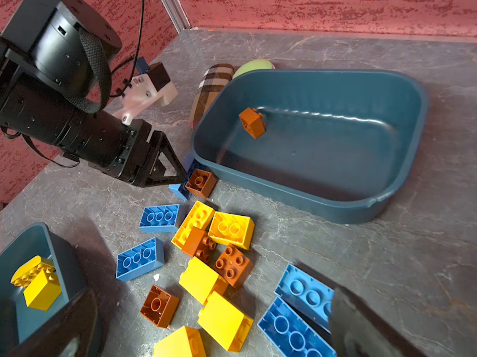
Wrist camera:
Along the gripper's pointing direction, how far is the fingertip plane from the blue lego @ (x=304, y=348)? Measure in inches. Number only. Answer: 2.1
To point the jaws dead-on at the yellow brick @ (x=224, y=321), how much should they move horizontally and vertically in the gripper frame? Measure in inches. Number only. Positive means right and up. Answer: 0.6, -5.3
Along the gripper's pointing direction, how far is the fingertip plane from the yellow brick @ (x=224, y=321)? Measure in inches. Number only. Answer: 3.0
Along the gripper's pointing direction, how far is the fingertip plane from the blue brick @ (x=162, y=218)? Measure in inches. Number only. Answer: 8.3
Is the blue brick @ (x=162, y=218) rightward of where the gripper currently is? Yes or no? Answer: no
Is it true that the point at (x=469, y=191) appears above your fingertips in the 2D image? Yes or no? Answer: yes
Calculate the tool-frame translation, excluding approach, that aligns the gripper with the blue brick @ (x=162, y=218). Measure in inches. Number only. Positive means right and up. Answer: -2.5, -5.0
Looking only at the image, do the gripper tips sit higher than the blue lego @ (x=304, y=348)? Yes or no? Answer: yes
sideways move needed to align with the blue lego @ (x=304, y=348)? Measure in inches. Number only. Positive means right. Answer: 3.3
